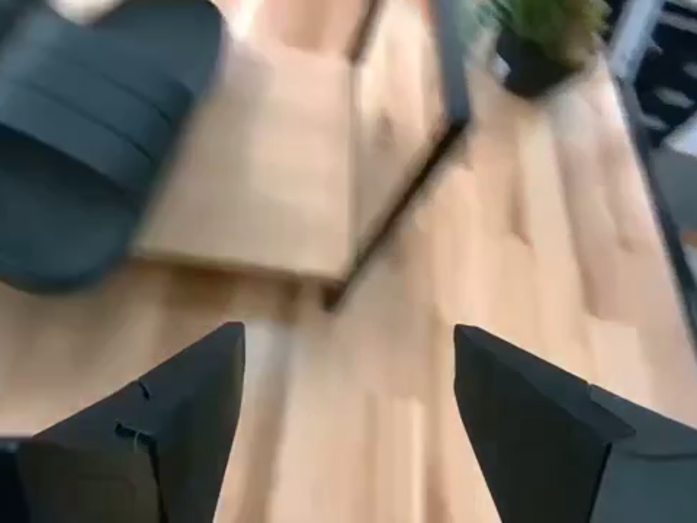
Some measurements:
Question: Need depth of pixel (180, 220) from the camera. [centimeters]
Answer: 27.4 centimeters

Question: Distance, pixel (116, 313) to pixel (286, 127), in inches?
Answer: 6.7 inches

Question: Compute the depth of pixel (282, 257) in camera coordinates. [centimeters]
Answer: 28.1 centimeters

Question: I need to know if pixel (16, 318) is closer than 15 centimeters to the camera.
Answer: No

